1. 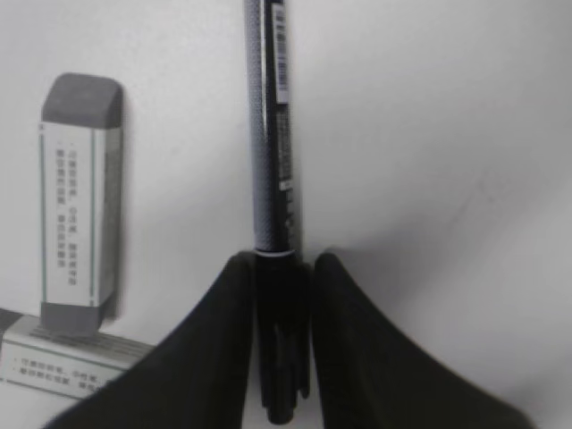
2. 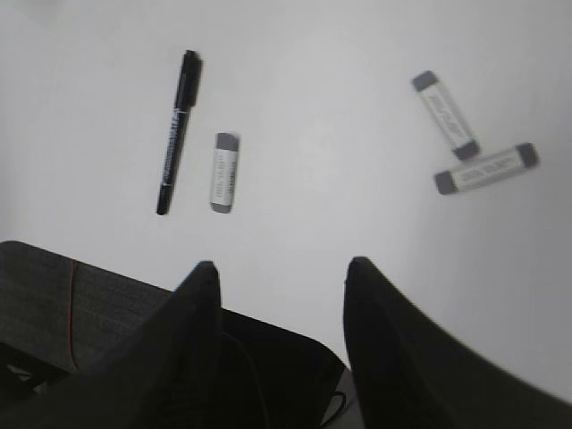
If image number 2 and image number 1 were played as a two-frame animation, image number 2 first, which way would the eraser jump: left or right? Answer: left
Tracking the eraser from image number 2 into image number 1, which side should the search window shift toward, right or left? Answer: left
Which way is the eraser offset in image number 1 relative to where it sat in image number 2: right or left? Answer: left
